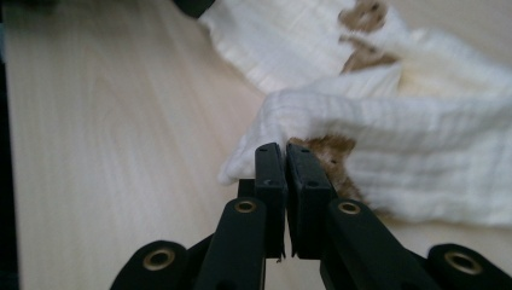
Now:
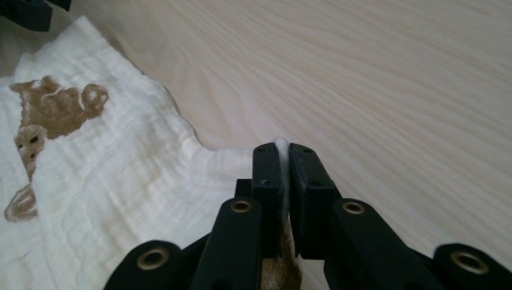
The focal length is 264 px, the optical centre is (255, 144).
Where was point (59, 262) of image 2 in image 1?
hidden
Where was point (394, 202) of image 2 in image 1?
out of view
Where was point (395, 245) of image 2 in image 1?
on the gripper
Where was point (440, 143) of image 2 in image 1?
out of view
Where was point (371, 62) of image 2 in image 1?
out of view
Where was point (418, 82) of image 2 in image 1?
out of view
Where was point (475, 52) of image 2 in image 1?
out of view
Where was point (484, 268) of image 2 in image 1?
on the gripper
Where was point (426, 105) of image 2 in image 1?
out of view
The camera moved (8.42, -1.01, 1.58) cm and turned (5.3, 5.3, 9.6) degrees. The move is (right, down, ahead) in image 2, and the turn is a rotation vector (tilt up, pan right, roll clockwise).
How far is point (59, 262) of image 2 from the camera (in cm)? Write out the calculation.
In image 1: hidden, so can't triangulate
Depth by eye: about 13.7 cm
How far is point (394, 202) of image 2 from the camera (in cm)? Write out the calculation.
In image 1: out of view, so can't triangulate
Depth by eye: about 14.5 cm
